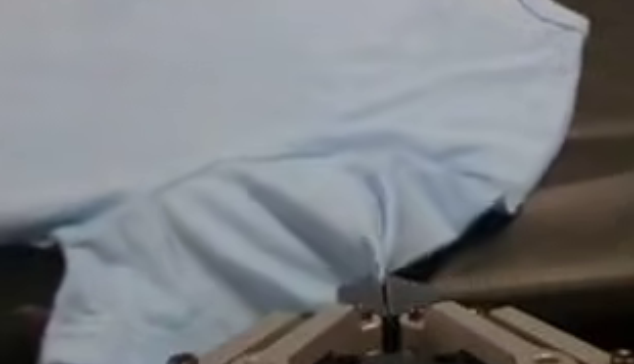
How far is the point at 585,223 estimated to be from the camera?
0.273m

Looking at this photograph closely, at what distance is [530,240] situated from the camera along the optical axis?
27.2 centimetres

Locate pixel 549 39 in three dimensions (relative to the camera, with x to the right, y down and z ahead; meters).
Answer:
(0.124, -0.076, 0.349)

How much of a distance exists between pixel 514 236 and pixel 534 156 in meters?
0.042

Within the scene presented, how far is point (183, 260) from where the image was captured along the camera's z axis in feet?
0.880

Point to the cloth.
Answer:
[142,31]

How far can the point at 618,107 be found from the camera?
1.035 feet

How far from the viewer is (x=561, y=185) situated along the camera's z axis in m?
0.287

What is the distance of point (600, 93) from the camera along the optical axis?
323mm

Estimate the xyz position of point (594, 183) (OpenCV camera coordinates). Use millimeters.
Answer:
(120, 0, 286)

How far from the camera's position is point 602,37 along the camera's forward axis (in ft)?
1.151

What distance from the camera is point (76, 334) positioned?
0.829 ft
